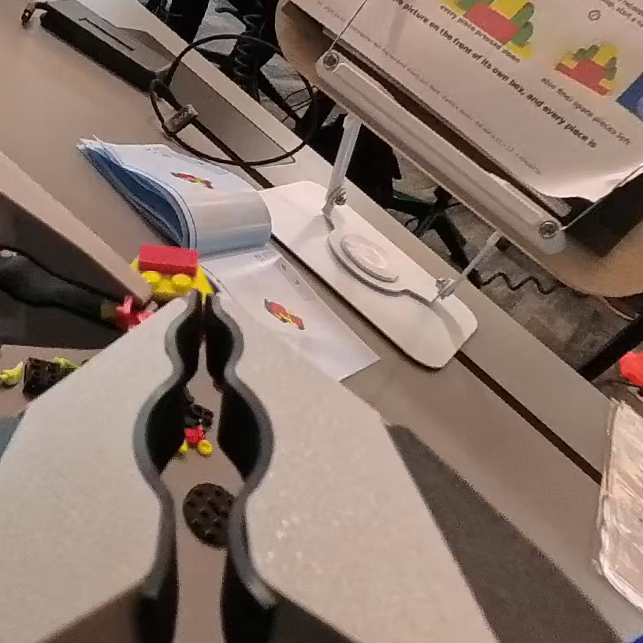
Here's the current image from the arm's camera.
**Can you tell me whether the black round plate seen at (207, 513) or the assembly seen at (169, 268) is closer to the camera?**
assembly

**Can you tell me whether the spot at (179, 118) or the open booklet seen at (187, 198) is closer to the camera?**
open booklet seen at (187, 198)

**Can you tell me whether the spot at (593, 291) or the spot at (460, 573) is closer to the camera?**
spot at (460, 573)

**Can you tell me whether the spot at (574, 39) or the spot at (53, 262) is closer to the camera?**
spot at (53, 262)

